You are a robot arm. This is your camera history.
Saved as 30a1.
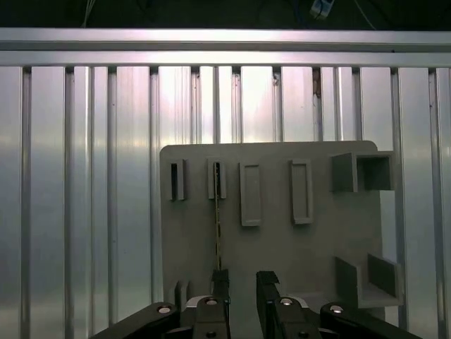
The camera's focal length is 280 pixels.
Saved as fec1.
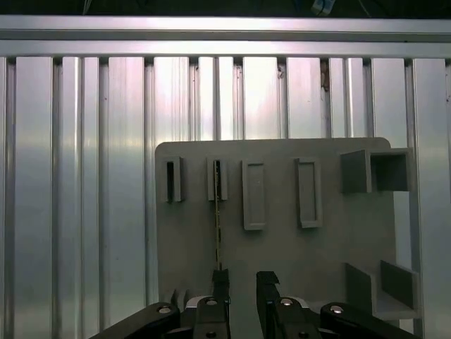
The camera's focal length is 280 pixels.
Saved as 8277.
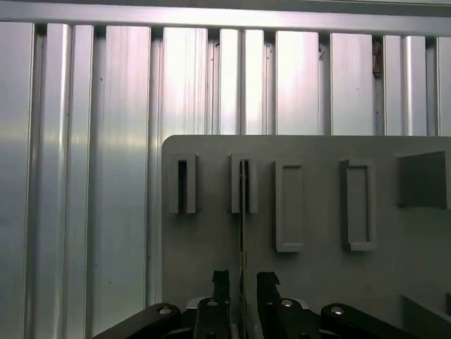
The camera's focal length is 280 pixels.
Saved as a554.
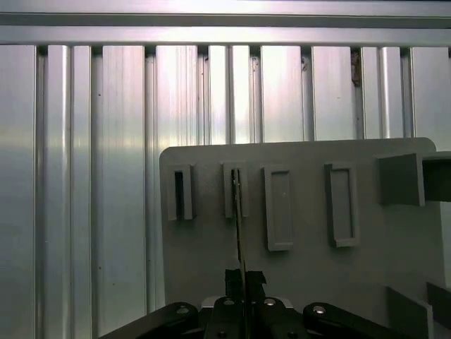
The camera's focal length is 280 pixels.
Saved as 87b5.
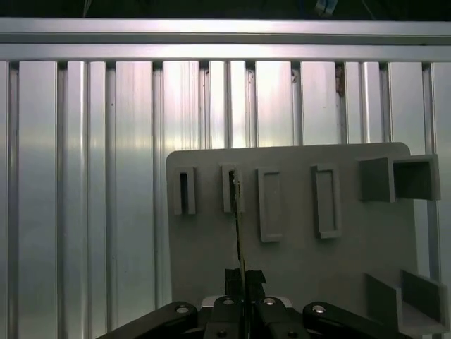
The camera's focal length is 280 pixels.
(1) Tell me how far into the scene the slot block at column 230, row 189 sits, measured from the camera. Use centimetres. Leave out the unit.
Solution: 22.0
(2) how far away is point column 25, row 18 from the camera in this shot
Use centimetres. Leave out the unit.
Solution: 23.1
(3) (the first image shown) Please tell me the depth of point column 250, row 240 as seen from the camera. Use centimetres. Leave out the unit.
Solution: 25.6
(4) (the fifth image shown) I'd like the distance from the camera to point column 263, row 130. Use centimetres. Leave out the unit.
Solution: 23.9
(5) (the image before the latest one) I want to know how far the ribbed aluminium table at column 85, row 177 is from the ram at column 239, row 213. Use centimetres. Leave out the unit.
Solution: 11.8
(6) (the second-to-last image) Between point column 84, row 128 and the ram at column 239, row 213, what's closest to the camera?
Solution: ram at column 239, row 213
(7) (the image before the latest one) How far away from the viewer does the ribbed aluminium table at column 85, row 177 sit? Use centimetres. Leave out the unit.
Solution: 20.4
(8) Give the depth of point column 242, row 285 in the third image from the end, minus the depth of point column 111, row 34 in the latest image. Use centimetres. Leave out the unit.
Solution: -6.6
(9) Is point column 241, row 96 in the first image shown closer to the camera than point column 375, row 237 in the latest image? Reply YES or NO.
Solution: NO
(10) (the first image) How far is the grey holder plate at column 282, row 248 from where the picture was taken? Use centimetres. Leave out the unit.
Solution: 25.7
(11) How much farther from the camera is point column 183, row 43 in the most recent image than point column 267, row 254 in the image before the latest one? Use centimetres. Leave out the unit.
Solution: 4.3
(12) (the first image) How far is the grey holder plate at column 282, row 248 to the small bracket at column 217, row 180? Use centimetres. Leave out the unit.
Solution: 8.7
